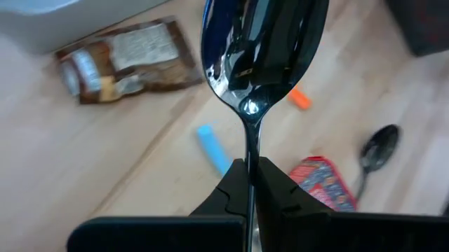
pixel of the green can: green can not visible
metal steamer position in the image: can't see any metal steamer
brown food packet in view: yes
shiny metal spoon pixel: [263, 57]
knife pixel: can't see any knife
